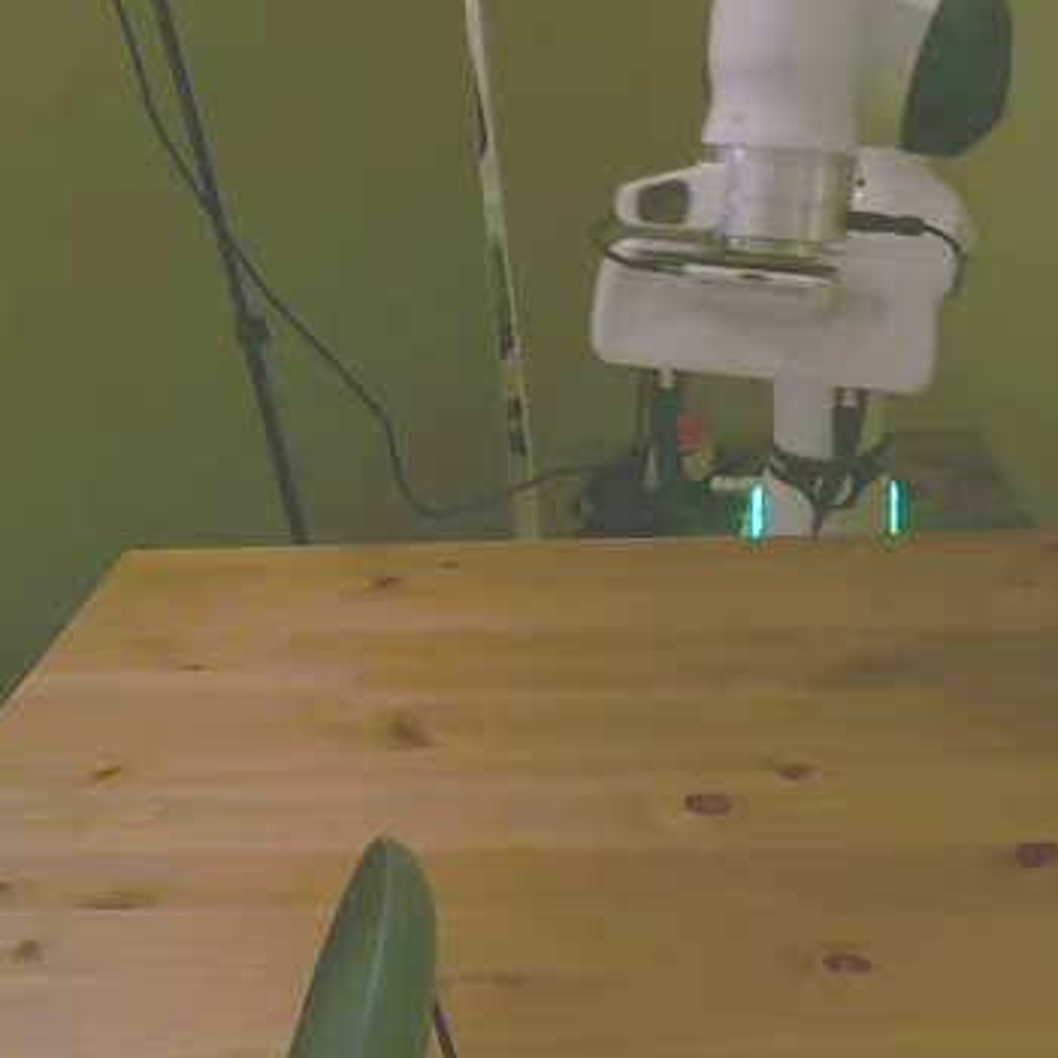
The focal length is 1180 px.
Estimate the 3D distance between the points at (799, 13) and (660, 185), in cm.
10.9
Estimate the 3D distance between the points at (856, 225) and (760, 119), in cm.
8.1
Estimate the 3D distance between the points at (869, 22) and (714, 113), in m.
0.09
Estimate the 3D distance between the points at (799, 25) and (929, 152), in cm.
15.0
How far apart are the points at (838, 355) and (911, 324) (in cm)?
4.2
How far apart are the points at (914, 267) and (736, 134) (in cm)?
11.9
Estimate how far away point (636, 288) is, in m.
0.68
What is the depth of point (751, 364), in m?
0.68
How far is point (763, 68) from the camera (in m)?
0.60
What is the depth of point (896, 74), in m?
0.67
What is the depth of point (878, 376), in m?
0.67
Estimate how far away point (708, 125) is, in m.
0.63
